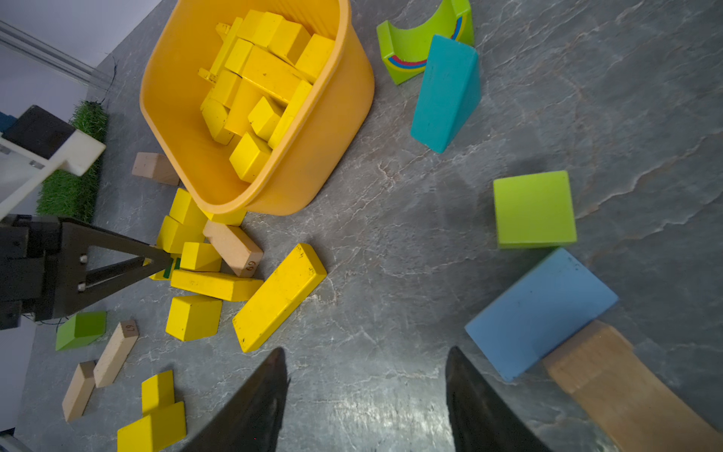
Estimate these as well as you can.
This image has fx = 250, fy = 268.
For this image, determine the depth of the spot at pixel (536, 121). Use cm. Just the number.
14.8
is the spot at pixel (107, 370) further away than 10 centimeters from cam
yes
What is the distance between the camera and the spot at pixel (249, 73) (cm)? Just the number.
22.3
which one closer to camera, the spot at pixel (397, 32) or the spot at pixel (469, 69)?
spot at pixel (469, 69)
